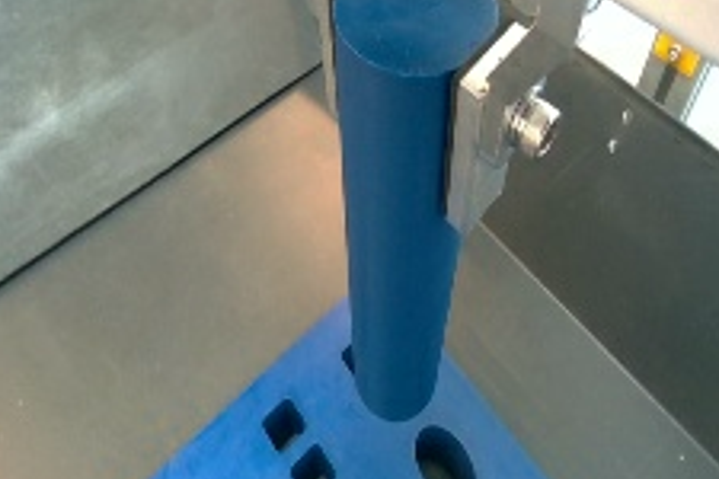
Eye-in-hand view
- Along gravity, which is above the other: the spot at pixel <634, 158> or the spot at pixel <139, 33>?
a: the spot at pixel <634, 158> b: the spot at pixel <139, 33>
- a
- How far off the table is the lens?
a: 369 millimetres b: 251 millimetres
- a
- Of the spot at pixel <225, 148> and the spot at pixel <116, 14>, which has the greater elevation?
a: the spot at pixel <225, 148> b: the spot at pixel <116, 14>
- b
